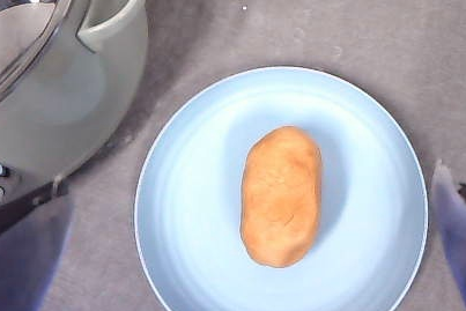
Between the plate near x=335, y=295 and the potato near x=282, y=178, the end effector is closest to the potato.
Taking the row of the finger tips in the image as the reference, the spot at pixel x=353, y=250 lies below it.
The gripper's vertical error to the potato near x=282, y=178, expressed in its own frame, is 0.098 m down.
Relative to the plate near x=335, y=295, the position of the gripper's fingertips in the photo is higher.
